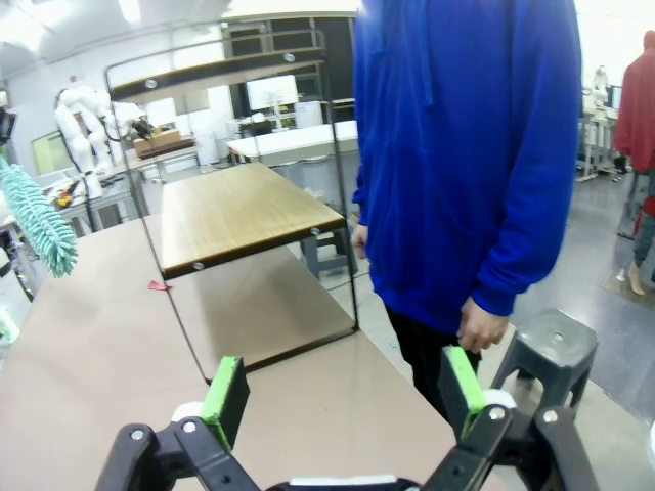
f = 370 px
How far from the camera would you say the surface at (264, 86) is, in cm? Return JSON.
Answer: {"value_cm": 517}
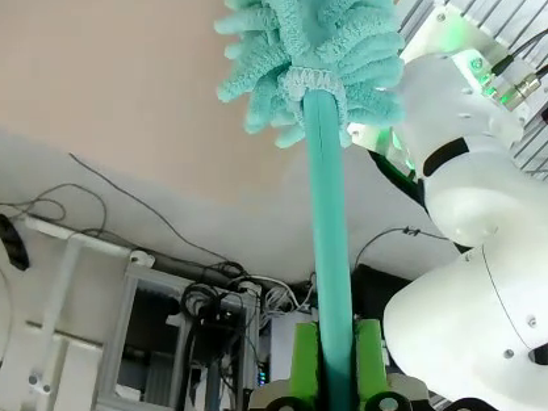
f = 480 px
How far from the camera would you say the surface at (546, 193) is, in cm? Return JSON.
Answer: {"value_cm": 38}
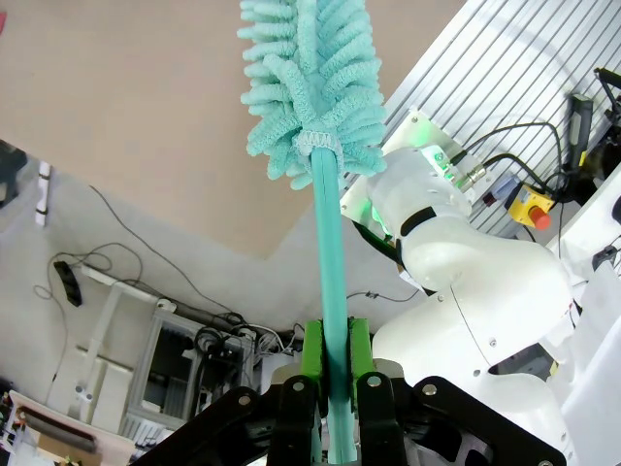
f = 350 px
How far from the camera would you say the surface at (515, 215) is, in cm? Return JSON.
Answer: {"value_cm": 66}
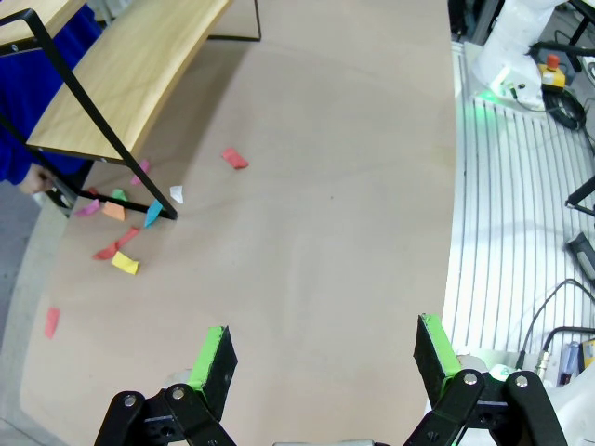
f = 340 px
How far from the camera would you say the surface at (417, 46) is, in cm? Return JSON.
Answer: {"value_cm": 61}
